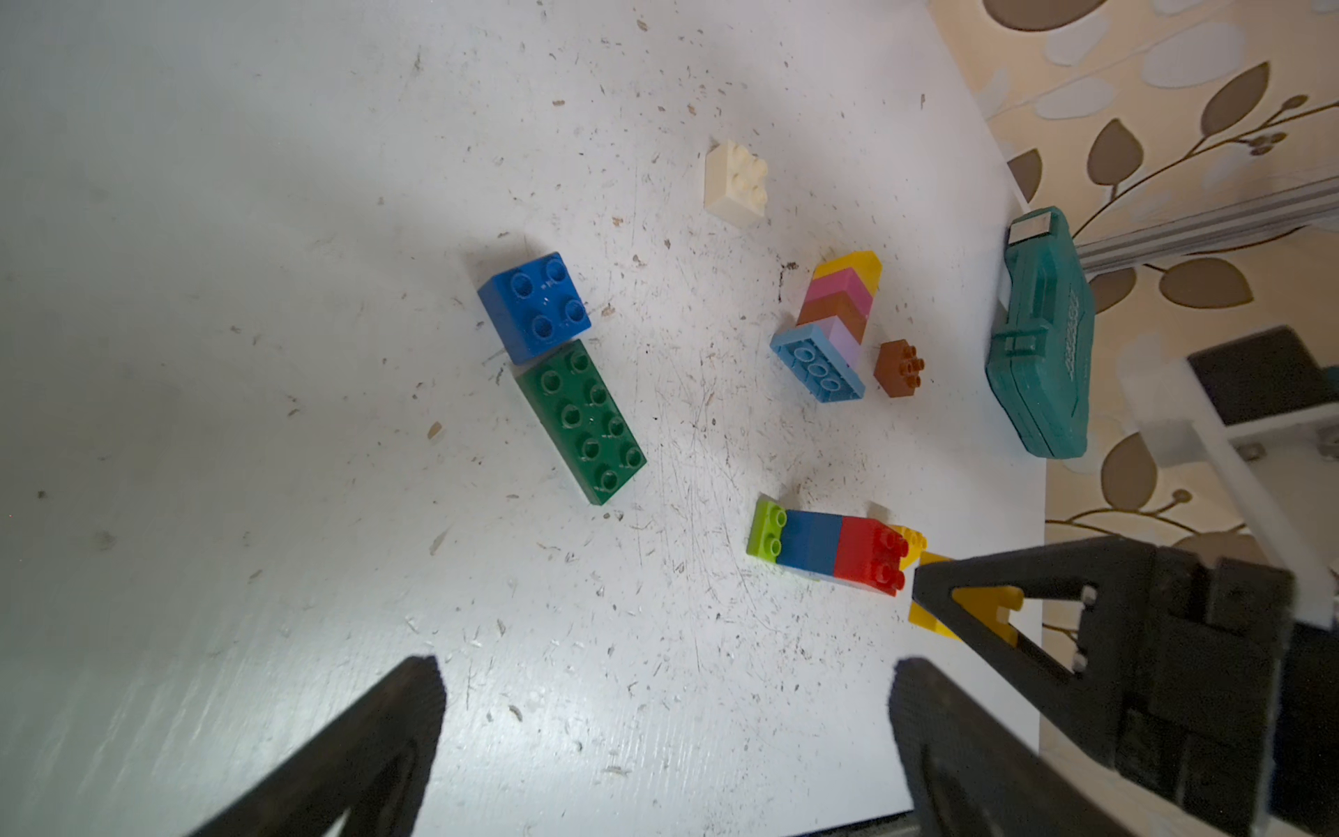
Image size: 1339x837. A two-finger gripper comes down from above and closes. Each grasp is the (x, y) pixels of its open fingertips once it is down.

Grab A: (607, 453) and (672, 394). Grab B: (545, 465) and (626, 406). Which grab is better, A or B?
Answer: B

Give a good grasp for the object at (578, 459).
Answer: [[494, 396], [596, 319]]

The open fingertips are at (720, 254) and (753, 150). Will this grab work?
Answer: Yes

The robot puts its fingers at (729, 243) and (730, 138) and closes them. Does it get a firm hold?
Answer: Yes

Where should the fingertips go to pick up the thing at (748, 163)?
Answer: [[681, 173], [769, 219]]

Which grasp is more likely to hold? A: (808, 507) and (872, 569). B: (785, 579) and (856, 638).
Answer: A

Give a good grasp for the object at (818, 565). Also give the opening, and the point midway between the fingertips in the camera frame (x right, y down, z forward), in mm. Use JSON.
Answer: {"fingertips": [[824, 599], [840, 498]], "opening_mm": 53, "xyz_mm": [92, 67, 258]}

